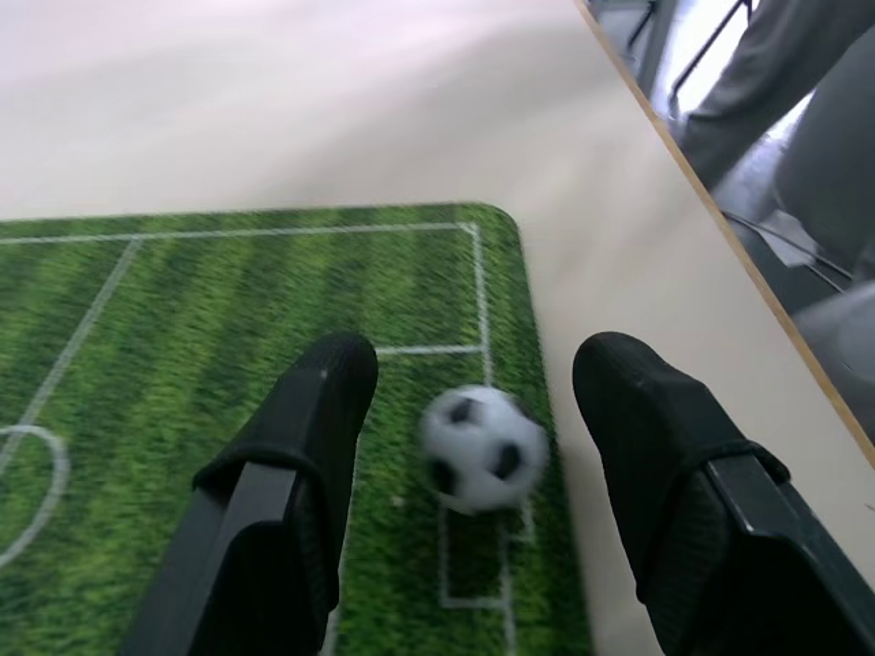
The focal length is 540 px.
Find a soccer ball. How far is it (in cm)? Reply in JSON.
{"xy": [484, 450], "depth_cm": 9.7}
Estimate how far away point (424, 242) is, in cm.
17.0
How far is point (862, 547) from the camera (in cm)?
9.8
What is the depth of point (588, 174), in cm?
19.6
